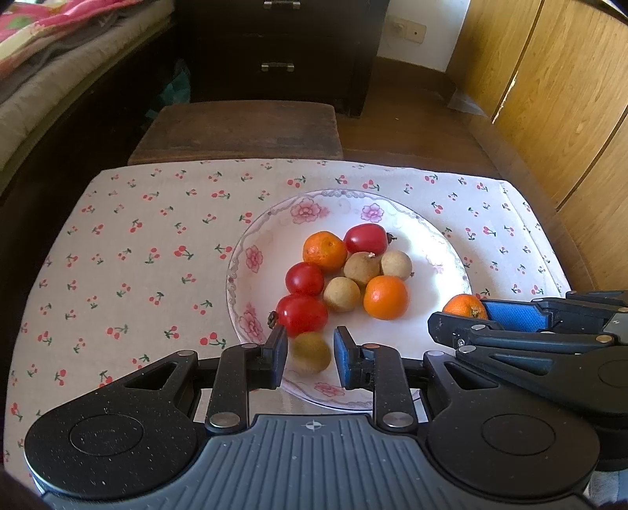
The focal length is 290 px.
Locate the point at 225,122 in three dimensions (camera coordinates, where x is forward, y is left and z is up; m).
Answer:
(0.357, 0.121, 0.198)

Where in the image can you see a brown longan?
(311, 352)

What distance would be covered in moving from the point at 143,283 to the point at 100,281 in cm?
4.5

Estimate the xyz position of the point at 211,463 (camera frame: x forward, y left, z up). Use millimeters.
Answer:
(46, 20, -39)

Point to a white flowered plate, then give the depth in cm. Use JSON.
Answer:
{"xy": [427, 243], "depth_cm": 24.2}

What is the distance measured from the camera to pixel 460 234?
284 mm

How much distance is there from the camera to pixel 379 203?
25.5cm

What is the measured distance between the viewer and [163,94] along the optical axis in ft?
1.84

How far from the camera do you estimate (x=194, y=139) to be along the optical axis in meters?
0.33

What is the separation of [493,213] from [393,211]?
15.9cm

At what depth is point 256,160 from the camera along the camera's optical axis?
31.2cm

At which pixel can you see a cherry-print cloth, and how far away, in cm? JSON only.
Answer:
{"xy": [129, 251], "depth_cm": 23.2}

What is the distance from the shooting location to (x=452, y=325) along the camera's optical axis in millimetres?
144

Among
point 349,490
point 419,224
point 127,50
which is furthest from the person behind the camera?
point 127,50

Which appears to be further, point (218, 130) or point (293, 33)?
point (293, 33)

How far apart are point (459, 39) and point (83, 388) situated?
146.6 cm

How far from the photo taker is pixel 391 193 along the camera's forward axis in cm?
30.7

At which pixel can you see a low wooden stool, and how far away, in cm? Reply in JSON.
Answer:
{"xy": [239, 129], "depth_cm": 34.9}

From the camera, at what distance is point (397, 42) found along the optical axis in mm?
907

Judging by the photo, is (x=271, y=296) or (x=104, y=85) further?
(x=104, y=85)

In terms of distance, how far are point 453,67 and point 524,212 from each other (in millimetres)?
1039
